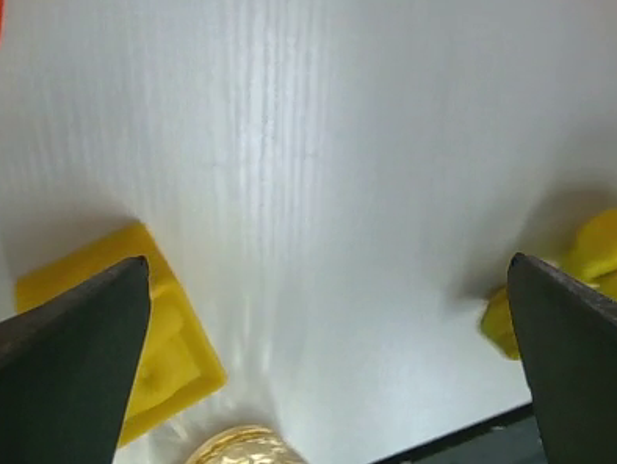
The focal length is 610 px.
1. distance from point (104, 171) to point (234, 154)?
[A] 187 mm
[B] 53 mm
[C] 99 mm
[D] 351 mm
B
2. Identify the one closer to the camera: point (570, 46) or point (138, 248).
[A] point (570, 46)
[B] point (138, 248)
B
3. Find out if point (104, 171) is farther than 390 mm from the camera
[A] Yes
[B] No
B
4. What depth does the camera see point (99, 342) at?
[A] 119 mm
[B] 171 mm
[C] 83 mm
A
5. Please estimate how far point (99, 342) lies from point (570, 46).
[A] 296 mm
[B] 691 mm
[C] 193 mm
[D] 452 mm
A
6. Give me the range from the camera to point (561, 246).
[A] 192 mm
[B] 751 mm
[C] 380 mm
C
